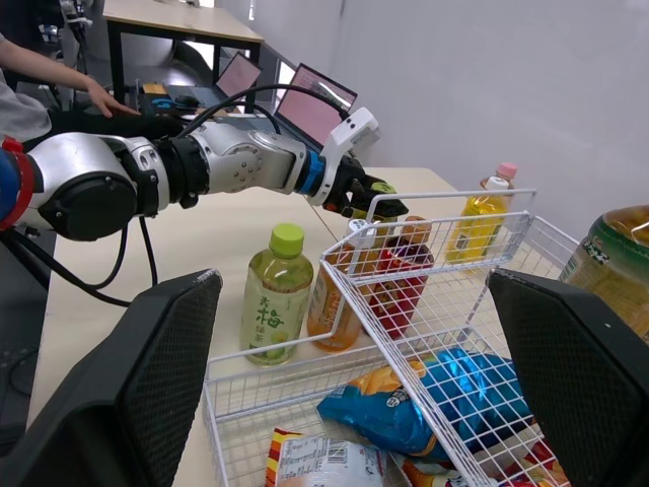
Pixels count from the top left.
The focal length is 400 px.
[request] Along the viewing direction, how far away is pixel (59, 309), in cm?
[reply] 41 cm.
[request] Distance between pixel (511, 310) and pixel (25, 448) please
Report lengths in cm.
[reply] 9 cm.
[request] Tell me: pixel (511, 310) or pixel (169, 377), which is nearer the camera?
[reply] Pixel (169, 377).
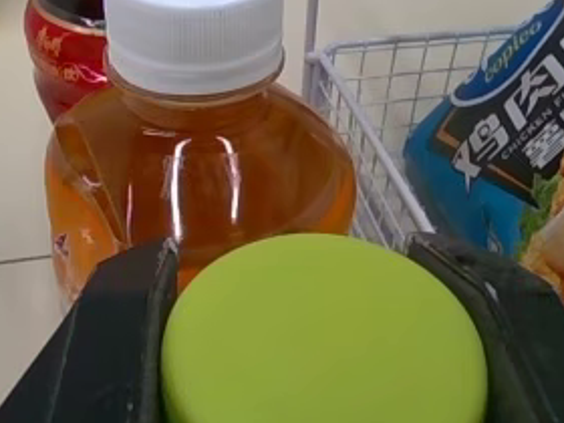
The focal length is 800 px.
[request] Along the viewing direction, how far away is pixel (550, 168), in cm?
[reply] 24 cm.
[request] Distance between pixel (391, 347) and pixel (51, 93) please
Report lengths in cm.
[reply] 16 cm.
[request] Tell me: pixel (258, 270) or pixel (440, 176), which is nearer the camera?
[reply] Pixel (258, 270).
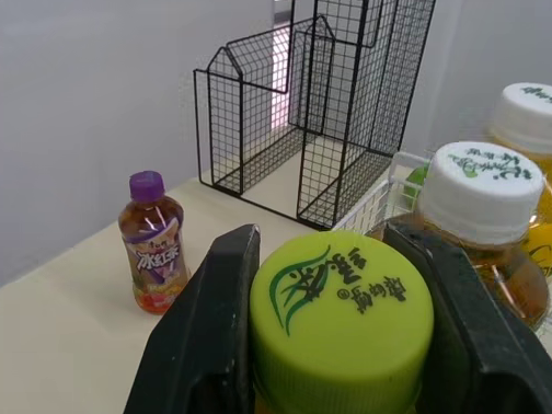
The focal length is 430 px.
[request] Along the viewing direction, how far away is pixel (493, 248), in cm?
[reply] 11 cm.
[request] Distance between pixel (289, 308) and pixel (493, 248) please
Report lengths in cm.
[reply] 7 cm.
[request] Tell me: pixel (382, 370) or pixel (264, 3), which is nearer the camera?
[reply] Pixel (382, 370).
